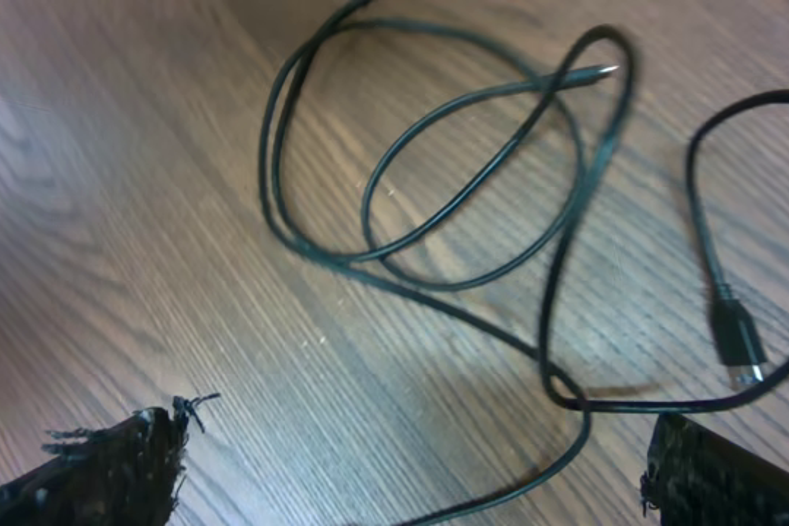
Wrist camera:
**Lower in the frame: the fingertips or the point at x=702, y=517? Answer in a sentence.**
In the frame, the point at x=702, y=517 appears lower than the fingertips.

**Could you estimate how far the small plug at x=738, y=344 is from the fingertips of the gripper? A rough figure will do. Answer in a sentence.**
Measured from the fingertips, the small plug at x=738, y=344 is 0.18m away.

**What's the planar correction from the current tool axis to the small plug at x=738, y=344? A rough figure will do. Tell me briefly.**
Shift 0.14m right and 0.05m down.

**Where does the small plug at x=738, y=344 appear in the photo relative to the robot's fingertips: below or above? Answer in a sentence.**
In the photo, the small plug at x=738, y=344 is above the robot's fingertips.

